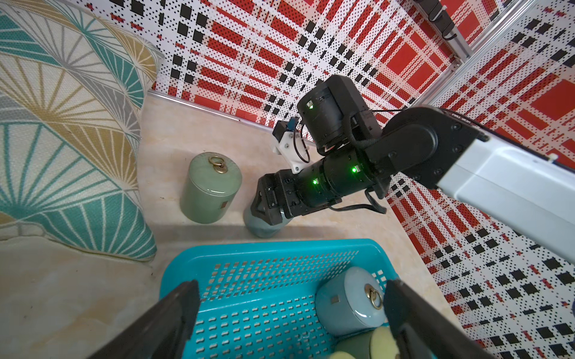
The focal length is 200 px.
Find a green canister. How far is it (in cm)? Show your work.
Pixel: (214, 175)
Opposite edges: (202, 223), (220, 154)
Size in the image = √((220 - 202)² + (223 - 154)²) = 71 px
Actual size ≈ 11.2 cm
Distance from the camera = focal length × actual size / size in the image = 200 × 11.2 / 71 = 31.5 cm
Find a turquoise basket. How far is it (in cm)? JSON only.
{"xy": [260, 282], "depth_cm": 29.0}
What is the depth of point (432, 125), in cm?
17.3
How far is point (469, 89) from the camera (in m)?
0.657
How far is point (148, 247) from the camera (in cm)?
20.7
